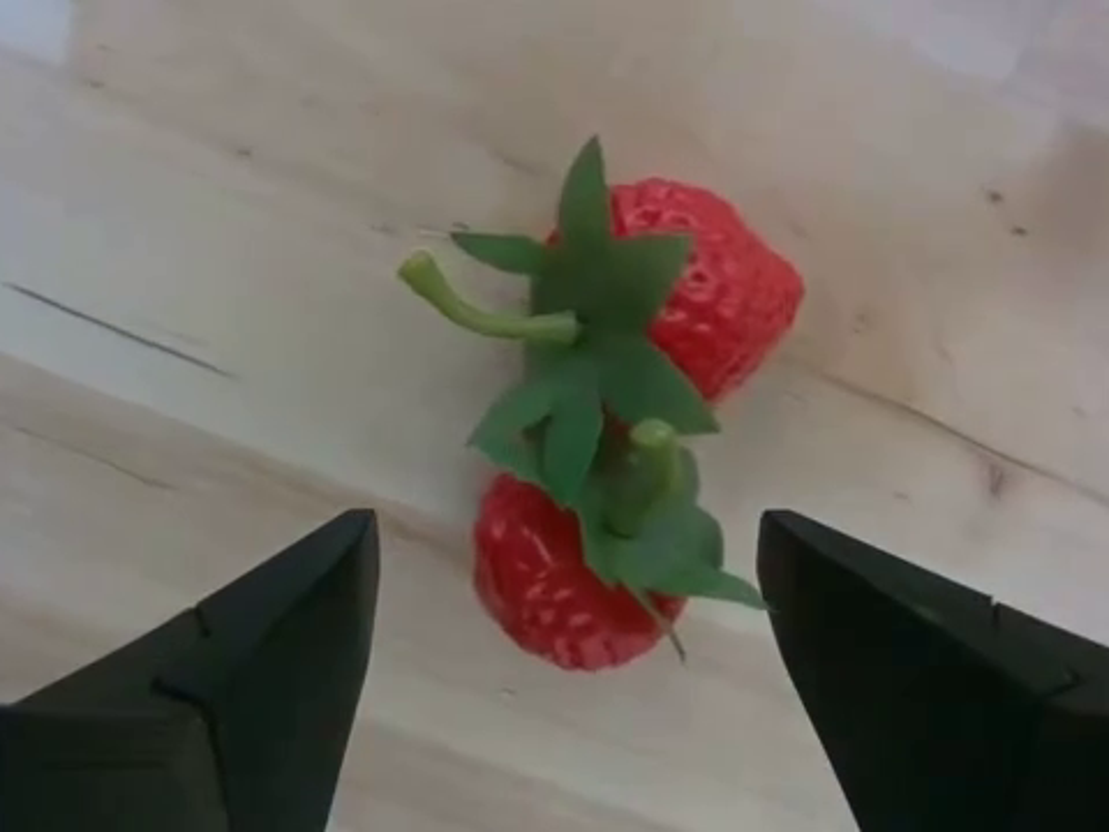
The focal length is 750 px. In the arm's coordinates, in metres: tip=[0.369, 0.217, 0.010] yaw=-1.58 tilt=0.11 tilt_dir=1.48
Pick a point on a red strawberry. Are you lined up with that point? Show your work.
Red strawberry: pixel (571, 620)
Spot straight below the gripper: (590, 537)
Error right in the image ≈ -0.002 m
Error up in the image ≈ -0.005 m
Image right, in the arm's axes = (cos(yaw), sin(yaw)) = (cos(-1.58), sin(-1.58)) = (-0.009, -1.000)
Image up, in the arm's axes = (-sin(yaw), cos(yaw)) = (1.000, -0.009)
Move = error right · image right + error up · image up = -0.002 · (-0.009, -1.000) + (-0.005) · (1.000, -0.009) = (-0.005, 0.002) m
New position = tip + move = (0.369, 0.217) + (-0.005, 0.002) = (0.364, 0.219) m
Length of the move = √((-0.005)² + 0.002²) = 0.005 m
Lined up (within 0.02 m)? 0.005 < 0.02, so yes
